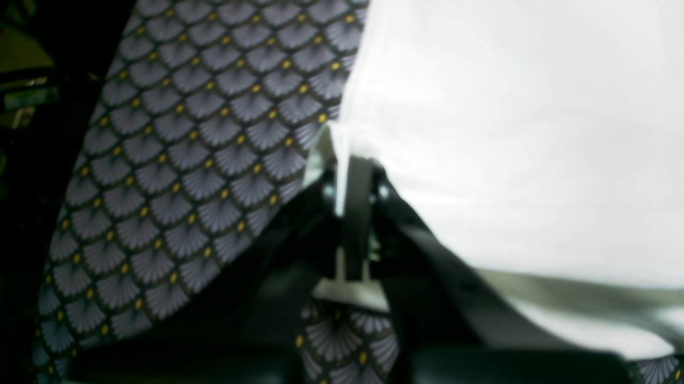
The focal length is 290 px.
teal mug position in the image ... Teal mug not visible.
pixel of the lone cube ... No lone cube in view.
white cloth (x, y) ... (x=507, y=133)
the surface at (x=437, y=104) depth estimate ... 18.8cm.
